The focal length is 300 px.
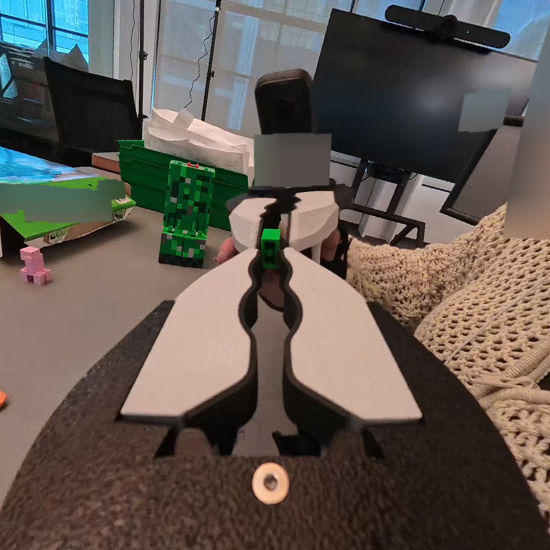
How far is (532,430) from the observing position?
0.153 m

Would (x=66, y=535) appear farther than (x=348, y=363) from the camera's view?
No

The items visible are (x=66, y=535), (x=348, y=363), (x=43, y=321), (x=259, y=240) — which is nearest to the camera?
(x=66, y=535)

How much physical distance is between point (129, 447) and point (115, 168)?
0.987 metres

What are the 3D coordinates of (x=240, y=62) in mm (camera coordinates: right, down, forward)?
(-428, -2608, 3697)

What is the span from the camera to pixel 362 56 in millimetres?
2420

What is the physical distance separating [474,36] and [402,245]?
1.769m

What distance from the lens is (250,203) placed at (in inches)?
8.39

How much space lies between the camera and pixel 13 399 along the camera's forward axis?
0.221 metres

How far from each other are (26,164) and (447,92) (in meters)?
2.987

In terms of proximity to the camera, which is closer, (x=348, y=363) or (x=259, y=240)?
(x=348, y=363)

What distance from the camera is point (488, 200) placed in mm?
926

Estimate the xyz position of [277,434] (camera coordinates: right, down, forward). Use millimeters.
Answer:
(2, 131, 249)

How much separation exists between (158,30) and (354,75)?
279.0cm

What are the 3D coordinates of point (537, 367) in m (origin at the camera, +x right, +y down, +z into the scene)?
(0.150, 0.053, 0.177)

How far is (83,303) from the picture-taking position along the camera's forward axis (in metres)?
0.336

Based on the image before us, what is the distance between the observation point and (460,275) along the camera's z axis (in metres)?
0.318

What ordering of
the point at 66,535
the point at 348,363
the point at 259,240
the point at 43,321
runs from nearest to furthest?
the point at 66,535 < the point at 348,363 < the point at 259,240 < the point at 43,321

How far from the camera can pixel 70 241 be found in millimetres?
454

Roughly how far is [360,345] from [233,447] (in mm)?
196

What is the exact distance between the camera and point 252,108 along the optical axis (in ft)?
12.818

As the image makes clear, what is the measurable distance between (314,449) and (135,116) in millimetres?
1924

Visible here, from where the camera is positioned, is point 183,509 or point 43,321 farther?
point 43,321
